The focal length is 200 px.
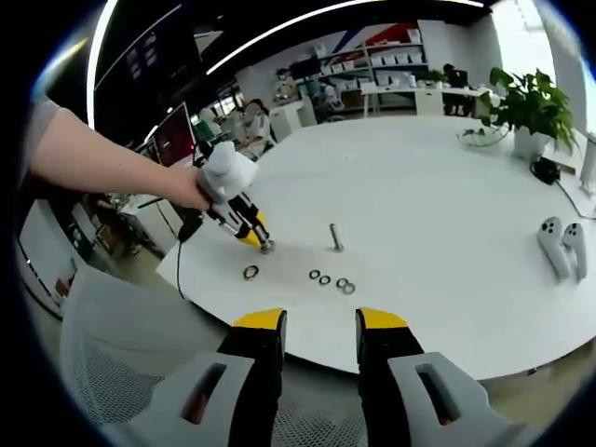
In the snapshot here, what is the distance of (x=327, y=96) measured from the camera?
3850mm

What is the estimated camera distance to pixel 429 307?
221 millimetres

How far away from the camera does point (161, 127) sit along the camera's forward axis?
2.169 ft

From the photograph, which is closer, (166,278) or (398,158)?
(166,278)

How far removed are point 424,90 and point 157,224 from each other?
372.2cm

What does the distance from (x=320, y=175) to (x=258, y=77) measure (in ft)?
19.32

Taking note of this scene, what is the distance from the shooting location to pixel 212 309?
32.3cm

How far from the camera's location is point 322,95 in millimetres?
3818

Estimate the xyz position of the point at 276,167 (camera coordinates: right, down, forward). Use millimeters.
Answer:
(-152, -231, 775)

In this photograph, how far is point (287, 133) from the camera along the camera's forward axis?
361.8 centimetres

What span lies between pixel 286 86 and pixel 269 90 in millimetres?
1011

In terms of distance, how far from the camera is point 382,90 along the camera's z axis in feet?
7.38

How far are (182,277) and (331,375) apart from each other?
0.43 metres

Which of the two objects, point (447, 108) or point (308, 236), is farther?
point (447, 108)

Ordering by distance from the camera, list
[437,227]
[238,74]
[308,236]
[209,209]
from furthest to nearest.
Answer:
[238,74] → [308,236] → [437,227] → [209,209]

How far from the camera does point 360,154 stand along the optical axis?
645 mm

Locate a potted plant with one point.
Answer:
(533, 110)

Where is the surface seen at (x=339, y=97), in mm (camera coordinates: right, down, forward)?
(669, -3253, 4308)
